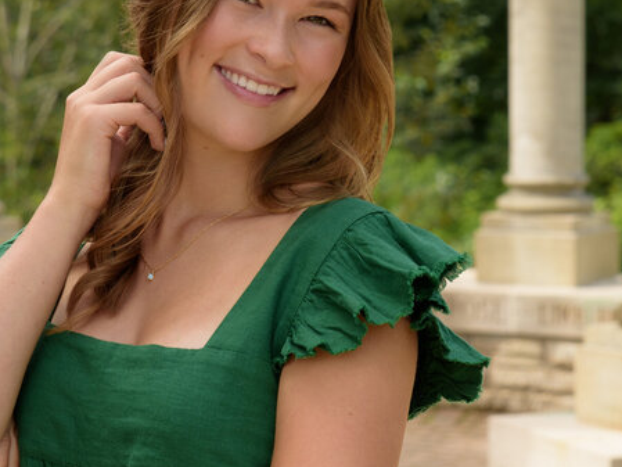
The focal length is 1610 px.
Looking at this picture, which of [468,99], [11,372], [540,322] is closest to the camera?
[11,372]

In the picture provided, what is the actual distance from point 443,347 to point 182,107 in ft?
2.08

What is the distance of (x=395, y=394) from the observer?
99.7 inches

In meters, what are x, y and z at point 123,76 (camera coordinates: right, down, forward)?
(-0.33, -0.27, 2.81)

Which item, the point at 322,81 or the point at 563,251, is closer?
the point at 322,81

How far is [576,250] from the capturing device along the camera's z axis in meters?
15.5

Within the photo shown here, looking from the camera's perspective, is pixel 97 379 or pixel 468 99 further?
pixel 468 99

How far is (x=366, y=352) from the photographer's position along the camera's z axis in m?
2.50

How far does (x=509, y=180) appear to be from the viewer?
1570cm

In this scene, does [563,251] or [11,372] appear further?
[563,251]

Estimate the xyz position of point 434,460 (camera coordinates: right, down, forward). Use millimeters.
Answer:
(1080, 1996, 14211)

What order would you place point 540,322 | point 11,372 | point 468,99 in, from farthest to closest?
point 468,99
point 540,322
point 11,372

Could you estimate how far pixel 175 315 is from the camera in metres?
2.72

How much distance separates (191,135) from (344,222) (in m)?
0.40

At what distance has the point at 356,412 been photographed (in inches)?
97.1

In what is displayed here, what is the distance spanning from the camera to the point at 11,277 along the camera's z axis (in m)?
2.70

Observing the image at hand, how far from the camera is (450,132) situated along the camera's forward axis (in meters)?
27.4

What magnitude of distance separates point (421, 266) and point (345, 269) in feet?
0.40

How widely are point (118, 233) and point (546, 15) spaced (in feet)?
43.3

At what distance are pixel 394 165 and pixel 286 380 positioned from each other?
805 inches

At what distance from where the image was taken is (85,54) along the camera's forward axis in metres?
21.1

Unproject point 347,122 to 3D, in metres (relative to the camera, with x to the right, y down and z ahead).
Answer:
(0.06, -0.20, 2.88)

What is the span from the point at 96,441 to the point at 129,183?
0.56 meters
